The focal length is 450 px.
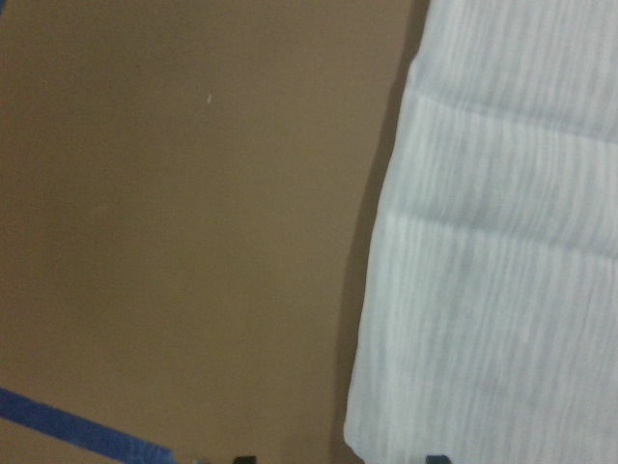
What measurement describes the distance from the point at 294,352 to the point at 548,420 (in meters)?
0.090

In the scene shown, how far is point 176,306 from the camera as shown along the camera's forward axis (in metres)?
0.160

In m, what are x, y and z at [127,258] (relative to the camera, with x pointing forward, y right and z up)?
(0.162, -0.065, -0.009)

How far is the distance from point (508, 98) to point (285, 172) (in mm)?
84

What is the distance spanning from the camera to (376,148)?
16.2 cm

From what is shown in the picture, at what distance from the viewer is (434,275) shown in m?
0.155

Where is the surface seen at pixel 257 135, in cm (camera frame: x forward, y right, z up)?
(16.3, -1.9, 3.6)

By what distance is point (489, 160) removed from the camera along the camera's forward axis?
15.7 cm

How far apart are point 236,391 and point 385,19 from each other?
0.473 ft

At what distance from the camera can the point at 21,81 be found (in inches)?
6.55

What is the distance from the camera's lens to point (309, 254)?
0.160 meters

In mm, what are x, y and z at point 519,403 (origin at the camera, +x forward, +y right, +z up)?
(154, 72, -58)

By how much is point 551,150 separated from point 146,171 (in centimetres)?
14.5

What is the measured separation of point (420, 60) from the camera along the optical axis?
15.9 cm

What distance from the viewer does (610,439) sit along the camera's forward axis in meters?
0.152

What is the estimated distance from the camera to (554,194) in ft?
0.511

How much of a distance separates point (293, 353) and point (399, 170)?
0.074 meters

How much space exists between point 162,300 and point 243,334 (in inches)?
1.25
